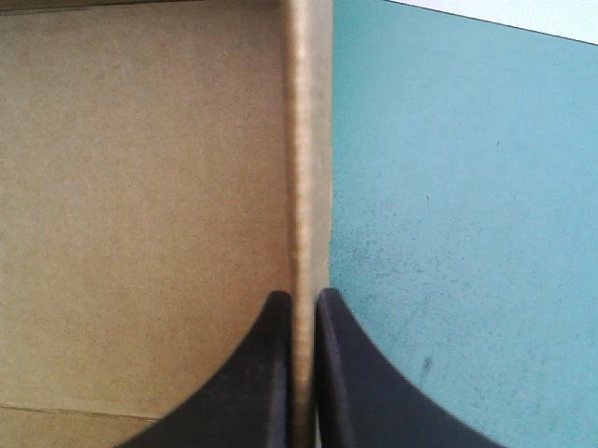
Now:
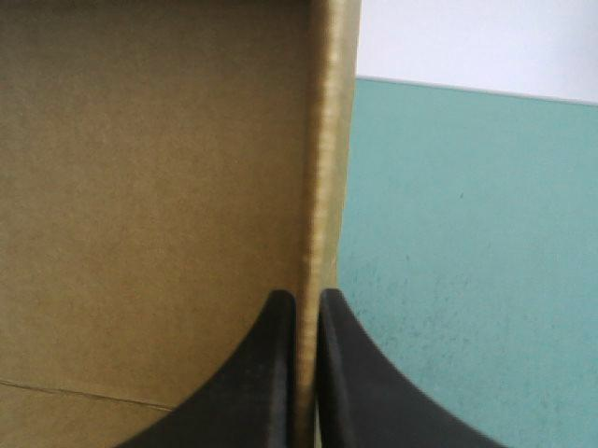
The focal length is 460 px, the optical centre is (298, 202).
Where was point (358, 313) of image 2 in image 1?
[367, 242]
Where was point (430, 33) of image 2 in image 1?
out of view
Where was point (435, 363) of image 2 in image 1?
[432, 299]
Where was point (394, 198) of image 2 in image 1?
[426, 140]
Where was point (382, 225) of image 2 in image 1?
[408, 165]
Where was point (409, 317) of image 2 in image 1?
[416, 254]
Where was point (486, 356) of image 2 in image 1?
[484, 300]
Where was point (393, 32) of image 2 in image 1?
out of view
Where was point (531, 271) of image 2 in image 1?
[551, 228]
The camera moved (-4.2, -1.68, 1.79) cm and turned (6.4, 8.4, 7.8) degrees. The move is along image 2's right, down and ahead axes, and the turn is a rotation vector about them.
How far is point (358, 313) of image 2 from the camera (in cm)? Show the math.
Same point in image 1: (367, 242)
Lens distortion: small
Corrected for the turn = (367, 242) rotated by (-6.4, -8.4, -7.8) degrees = (308, 288)
Disparity in x = 308 - 358 = -50 px
Pixels from centre = 308 - 298 = 10 px
Depth = (focal length * move right - pixels from centre * move ahead) / disparity = (460 * (-4.2) - 10 * 1.79) / (-50) = (-1932 - 17.9) / (-50) = -1949.9 / (-50) = 39.0 cm
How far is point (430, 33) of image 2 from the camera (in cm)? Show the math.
Same point in image 1: out of view, so can't triangulate
Depth by eye ~ 53.4 cm
